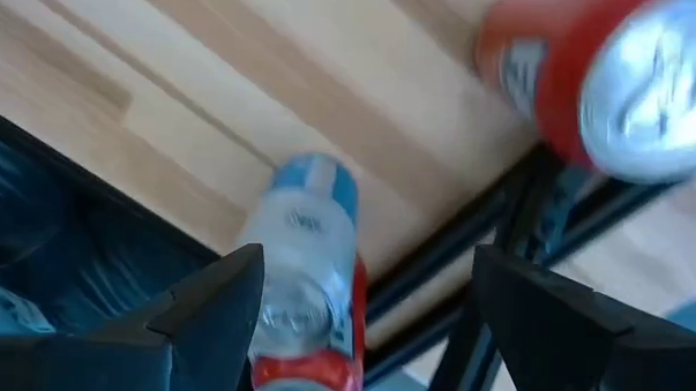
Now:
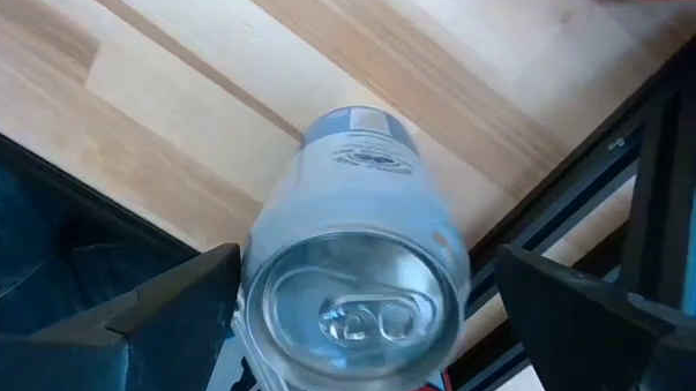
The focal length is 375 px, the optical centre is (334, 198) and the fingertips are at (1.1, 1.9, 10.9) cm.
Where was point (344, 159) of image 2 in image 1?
[289, 219]
